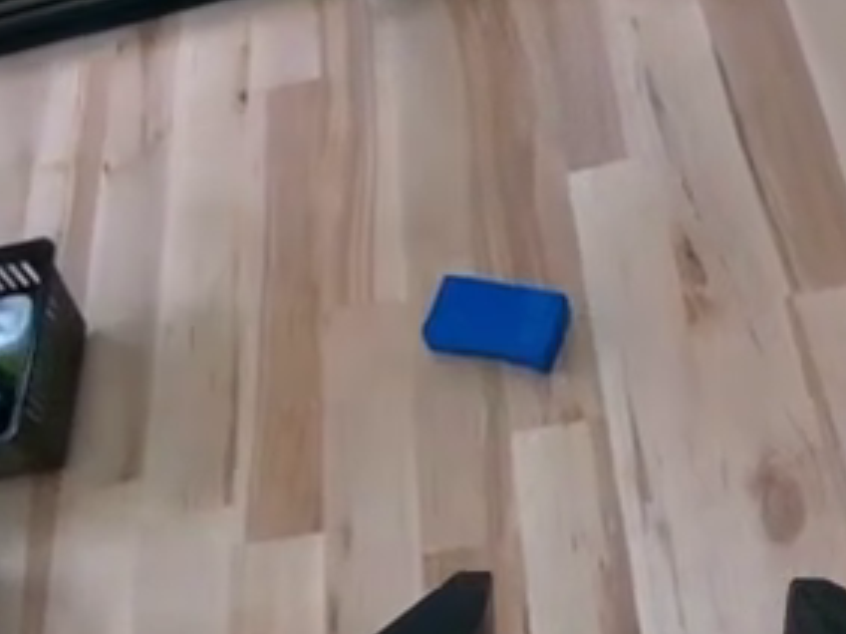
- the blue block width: 1.4 inches.
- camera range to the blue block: 17.5 inches.
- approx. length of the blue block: 2.5 inches.
